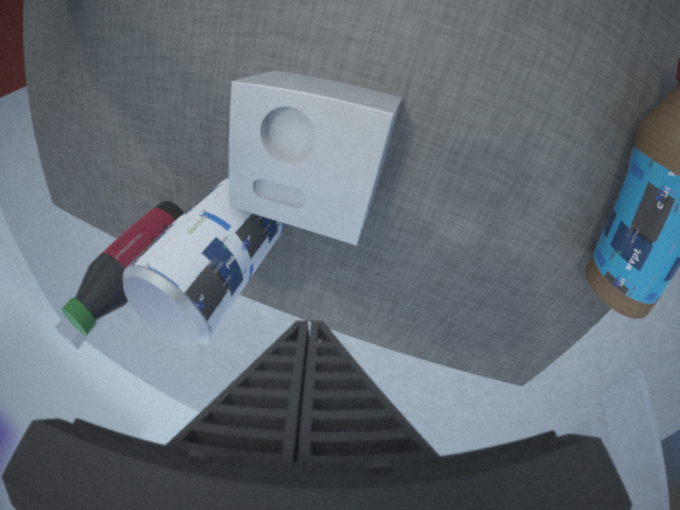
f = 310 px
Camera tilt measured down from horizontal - 49 degrees
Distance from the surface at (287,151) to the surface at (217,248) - 3 inches
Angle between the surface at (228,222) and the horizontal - 90 degrees
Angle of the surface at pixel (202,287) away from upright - 0 degrees
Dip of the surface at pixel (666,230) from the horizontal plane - 29 degrees
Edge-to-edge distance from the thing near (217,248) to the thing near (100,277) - 2 inches
